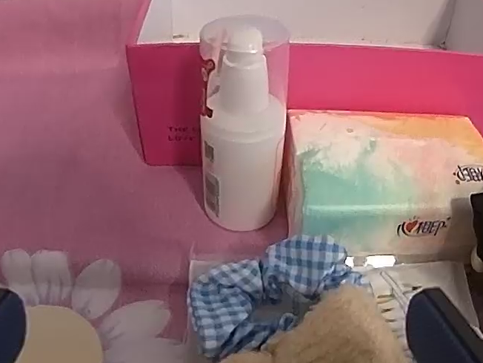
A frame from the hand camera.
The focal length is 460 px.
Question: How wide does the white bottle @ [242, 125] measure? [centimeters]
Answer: Roughly 4 cm.

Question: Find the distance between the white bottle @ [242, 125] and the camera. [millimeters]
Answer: About 219 mm from the camera.

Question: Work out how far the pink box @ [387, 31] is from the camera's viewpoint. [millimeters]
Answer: The depth is 409 mm.

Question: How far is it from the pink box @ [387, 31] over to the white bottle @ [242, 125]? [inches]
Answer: Estimated: 11 in.

